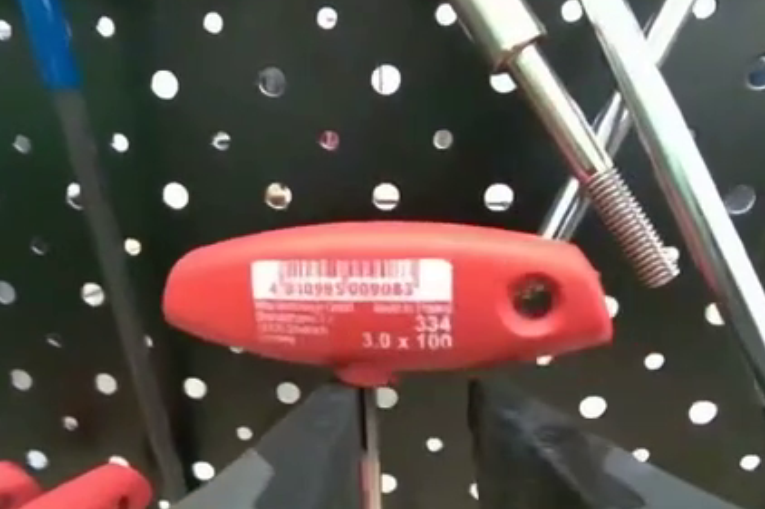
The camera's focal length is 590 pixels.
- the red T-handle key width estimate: 1.0 inches
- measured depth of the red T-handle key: 3.6 inches
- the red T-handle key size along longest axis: 2.8 inches
